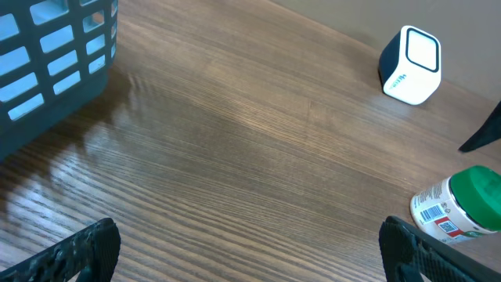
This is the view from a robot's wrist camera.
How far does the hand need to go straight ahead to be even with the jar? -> About 5.5 inches, forward only.
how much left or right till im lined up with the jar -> Approximately 8.6 inches right.
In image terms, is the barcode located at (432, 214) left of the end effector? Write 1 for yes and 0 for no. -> 0
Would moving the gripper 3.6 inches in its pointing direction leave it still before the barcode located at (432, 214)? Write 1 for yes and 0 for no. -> 1
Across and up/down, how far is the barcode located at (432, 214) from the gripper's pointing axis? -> Shift 8.3 inches right and 5.2 inches down.
